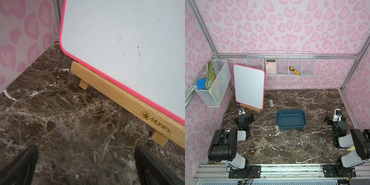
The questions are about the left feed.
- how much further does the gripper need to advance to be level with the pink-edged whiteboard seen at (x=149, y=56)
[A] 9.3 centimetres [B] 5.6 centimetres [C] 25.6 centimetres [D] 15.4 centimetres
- [B]
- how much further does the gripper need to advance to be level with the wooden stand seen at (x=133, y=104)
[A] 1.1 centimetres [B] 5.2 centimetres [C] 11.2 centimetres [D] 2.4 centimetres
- [B]
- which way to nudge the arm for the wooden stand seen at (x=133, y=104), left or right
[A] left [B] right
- [B]
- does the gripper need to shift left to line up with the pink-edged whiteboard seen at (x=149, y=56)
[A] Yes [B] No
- [B]
